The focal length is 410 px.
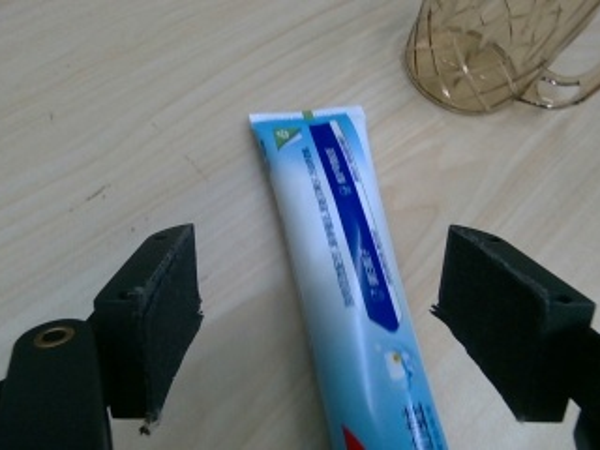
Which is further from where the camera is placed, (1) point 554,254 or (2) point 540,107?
(2) point 540,107

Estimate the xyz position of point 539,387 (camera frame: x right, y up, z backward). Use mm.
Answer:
(41, -28, -72)

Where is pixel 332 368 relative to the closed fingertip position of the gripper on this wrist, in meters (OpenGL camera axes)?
(0.006, -0.043, -0.030)

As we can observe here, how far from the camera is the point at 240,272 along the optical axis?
0.589ft

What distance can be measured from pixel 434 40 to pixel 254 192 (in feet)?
0.400

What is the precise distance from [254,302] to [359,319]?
0.165ft

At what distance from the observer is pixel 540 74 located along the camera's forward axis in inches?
8.36

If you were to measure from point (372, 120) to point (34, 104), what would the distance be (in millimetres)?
177

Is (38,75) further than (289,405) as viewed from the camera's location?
Yes

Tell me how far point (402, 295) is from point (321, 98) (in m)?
0.121

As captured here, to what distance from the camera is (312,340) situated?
157 millimetres

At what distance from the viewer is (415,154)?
217mm

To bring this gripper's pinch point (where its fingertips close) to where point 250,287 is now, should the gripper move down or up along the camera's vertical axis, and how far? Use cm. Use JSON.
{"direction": "down", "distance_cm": 2.0}

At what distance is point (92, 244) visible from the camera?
0.581 ft

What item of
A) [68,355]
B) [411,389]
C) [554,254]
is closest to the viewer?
[68,355]

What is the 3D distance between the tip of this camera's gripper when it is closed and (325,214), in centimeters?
5.5

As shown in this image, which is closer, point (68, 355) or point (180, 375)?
point (68, 355)

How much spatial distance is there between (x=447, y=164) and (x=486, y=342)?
0.149 m

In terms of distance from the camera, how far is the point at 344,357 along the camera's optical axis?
142 millimetres

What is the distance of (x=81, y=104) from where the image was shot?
0.677 feet

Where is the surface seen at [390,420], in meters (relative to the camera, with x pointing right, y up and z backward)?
(0.029, -0.063, -0.131)

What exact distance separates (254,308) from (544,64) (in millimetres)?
184

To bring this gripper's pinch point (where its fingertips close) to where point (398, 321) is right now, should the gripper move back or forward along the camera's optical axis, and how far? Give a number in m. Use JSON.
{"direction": "forward", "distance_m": 0.034}

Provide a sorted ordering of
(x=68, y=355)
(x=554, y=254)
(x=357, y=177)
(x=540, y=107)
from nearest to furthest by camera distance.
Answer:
(x=68, y=355), (x=357, y=177), (x=554, y=254), (x=540, y=107)

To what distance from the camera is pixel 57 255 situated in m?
0.173

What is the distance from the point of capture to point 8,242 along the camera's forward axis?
17.3cm

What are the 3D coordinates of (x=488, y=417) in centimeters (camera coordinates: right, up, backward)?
(7.7, -7.8, -16.8)
